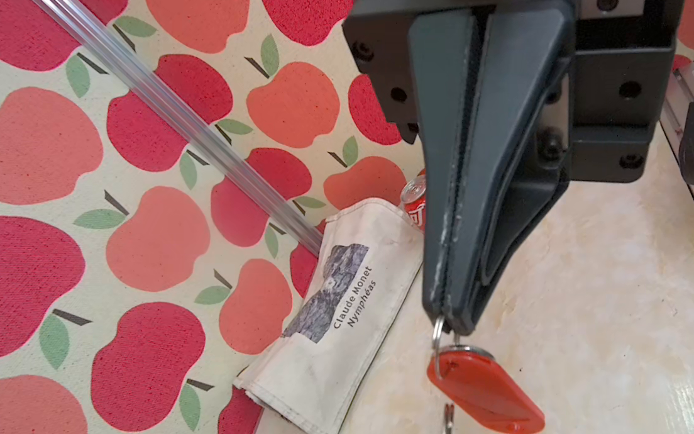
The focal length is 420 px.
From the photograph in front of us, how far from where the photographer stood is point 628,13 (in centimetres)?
11.0

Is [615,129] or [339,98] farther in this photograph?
[339,98]

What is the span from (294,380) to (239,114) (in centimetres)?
48.5

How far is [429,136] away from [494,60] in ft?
0.082

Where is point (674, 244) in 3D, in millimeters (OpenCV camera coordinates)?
(360, 27, 400)

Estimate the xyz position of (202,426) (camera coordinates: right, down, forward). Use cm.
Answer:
(-22.4, 31.7, 73.0)

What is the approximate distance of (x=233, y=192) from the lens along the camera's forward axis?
93.8 centimetres

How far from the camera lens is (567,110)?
0.119m

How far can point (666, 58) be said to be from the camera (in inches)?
4.24

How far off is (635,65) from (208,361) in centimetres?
78.3

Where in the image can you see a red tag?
[484,392]

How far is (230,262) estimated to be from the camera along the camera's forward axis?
0.874 m

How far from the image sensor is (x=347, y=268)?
0.690 m

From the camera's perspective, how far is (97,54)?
83.7 cm

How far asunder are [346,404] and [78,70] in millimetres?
667

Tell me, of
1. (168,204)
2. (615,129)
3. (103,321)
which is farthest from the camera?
(168,204)

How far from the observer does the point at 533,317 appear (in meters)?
0.477

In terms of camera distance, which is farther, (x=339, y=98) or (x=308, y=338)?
(x=339, y=98)
